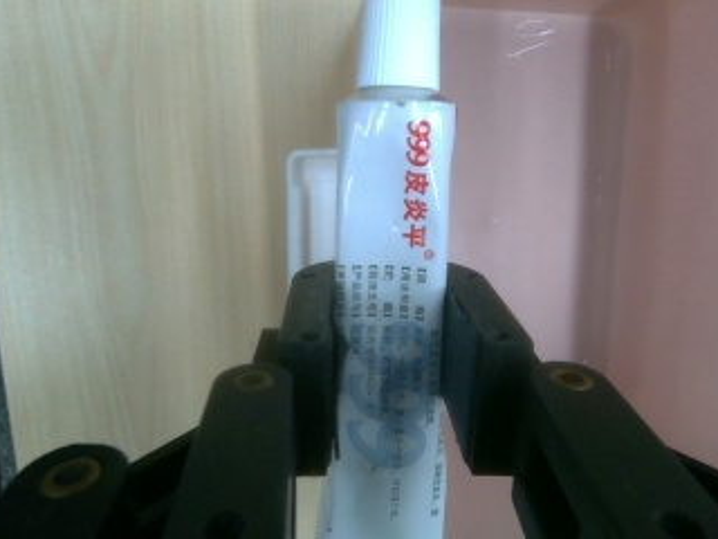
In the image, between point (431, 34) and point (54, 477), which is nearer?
point (54, 477)

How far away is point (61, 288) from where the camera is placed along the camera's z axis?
0.226 m

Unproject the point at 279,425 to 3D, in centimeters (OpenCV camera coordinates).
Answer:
(-1.0, 1.9, 6.0)

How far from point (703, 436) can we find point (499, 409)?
194 millimetres

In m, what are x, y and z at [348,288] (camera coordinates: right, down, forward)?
(-0.002, 0.004, 0.091)

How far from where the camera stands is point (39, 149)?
0.707ft

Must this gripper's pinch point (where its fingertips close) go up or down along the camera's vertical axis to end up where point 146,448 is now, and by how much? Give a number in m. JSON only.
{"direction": "down", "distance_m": 0.082}

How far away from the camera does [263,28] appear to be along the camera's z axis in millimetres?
223

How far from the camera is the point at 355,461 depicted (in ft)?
0.302

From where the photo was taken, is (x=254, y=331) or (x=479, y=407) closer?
(x=479, y=407)

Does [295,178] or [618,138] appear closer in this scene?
[295,178]

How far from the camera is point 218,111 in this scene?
0.226 metres

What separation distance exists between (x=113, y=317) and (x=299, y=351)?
0.634 feet

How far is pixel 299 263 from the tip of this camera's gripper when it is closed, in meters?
0.038

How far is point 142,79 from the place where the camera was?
8.58 inches

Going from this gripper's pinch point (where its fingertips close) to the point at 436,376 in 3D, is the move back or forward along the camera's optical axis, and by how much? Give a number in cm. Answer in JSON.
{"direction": "back", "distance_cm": 2.1}

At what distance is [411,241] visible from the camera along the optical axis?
0.090 metres

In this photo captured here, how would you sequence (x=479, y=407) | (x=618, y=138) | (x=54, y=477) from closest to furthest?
(x=54, y=477) → (x=479, y=407) → (x=618, y=138)

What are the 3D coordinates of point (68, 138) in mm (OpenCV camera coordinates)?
(-133, -60, 217)

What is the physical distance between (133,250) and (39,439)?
10.6 centimetres

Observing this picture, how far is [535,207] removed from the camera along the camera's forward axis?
0.258 m

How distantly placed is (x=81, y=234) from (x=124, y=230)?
0.065 ft

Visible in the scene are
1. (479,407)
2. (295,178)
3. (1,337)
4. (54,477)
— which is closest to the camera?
(54,477)

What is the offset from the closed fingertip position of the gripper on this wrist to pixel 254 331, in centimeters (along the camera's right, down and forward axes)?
(-5.7, 2.3, 13.1)

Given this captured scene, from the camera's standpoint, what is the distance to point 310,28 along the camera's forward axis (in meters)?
0.226

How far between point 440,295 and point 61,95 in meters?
0.210
